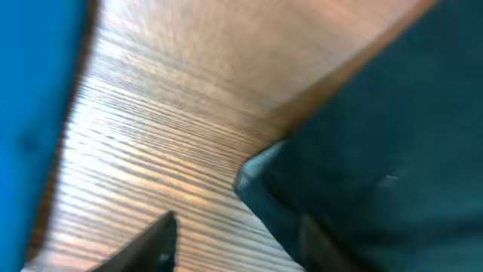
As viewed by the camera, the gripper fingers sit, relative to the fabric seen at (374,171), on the left.
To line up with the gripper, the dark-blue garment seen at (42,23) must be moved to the right in this image.
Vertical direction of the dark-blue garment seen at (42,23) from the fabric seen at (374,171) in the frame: up
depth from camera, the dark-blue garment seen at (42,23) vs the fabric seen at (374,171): closer
